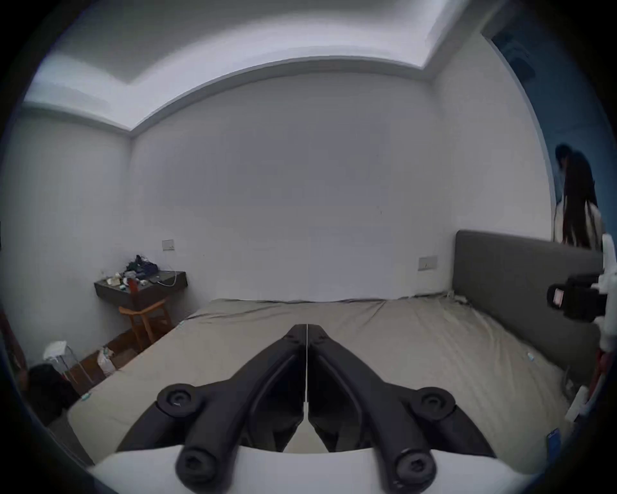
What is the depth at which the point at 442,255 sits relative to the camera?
1.165 metres

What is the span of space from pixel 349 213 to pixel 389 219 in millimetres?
282

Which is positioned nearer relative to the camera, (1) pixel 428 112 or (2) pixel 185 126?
(1) pixel 428 112

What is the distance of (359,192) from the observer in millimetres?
1164

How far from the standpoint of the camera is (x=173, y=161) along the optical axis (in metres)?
1.243

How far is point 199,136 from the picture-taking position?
1.194 m

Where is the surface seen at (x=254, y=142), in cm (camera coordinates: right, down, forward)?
(-40.4, -77.4, 117.2)

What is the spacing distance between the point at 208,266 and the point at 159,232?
660 mm

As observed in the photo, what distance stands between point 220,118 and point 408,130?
4.917 feet

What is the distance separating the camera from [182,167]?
124.3cm

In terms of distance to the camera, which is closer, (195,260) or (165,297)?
(165,297)

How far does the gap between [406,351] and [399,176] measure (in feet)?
3.569

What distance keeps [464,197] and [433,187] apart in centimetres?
32.1

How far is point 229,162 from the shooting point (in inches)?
47.53

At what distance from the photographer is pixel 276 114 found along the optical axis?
1.126 m

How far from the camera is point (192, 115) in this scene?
1167 mm

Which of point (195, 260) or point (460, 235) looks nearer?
point (460, 235)

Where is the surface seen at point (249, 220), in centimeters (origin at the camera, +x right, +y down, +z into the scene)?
(-42.1, -19.7, 125.6)

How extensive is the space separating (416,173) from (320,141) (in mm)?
724

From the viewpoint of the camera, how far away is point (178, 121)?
1.183 metres

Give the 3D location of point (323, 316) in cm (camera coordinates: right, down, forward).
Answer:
(9.3, 42.5, 108.1)
